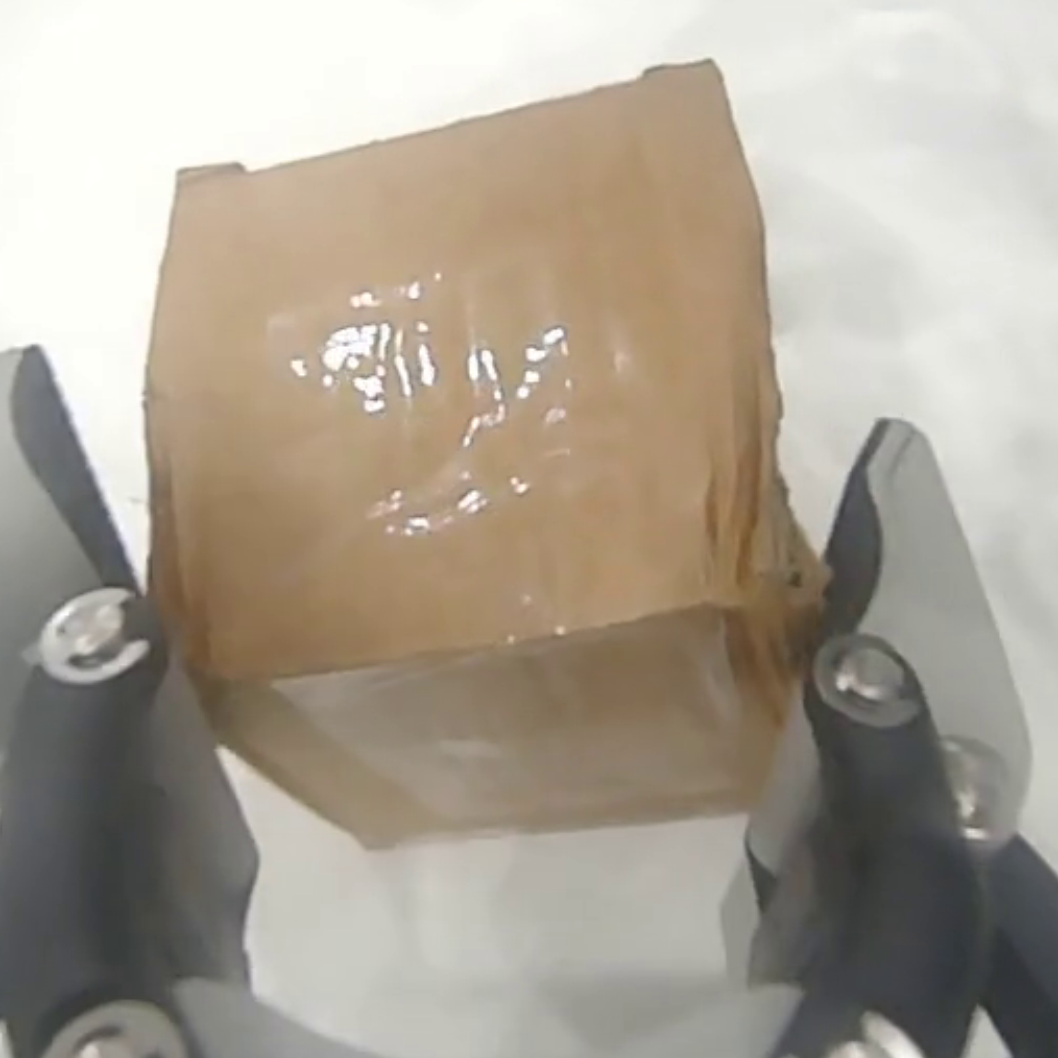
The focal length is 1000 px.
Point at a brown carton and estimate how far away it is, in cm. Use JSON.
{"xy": [485, 558], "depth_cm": 10.4}
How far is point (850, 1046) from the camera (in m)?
0.06
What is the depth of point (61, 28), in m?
0.36
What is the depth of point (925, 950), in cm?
7.1
